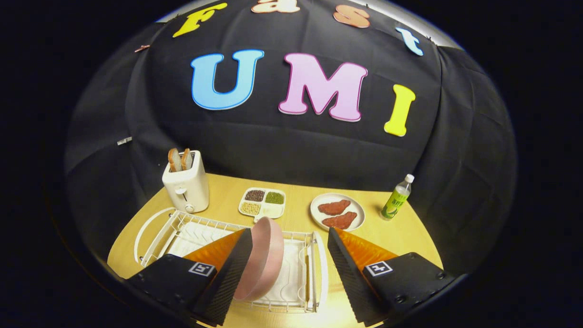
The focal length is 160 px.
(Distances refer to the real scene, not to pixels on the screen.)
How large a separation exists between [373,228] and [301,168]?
0.411m

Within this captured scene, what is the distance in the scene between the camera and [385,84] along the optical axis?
0.521 meters

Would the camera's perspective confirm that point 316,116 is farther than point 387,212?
Yes

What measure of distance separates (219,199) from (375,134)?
72.4cm

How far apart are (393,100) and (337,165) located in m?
0.460

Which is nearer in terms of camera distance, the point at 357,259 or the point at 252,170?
the point at 357,259

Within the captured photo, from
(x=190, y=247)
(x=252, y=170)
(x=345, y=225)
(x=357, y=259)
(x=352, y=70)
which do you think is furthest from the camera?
(x=252, y=170)

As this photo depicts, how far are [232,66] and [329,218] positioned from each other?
2.373 ft

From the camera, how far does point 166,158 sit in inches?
23.93

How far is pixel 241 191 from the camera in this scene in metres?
0.555

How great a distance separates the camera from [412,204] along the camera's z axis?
0.798m

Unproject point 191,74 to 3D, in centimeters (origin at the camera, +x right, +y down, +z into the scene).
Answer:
(-42.0, -44.1, 44.6)

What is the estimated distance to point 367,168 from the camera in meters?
0.716

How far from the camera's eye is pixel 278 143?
2.045ft

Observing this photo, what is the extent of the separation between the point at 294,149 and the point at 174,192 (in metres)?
0.481

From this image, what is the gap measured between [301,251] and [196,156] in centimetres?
46.3

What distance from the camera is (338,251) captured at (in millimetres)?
102

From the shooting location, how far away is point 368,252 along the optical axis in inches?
3.39

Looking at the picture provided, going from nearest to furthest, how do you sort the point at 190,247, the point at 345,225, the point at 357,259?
the point at 357,259 → the point at 190,247 → the point at 345,225

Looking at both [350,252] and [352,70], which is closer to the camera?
[350,252]

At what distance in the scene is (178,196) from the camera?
350 millimetres

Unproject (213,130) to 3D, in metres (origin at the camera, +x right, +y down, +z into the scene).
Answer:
(-0.325, -0.163, 0.581)

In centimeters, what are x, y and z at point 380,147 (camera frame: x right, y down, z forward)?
(43.3, -9.6, 66.9)
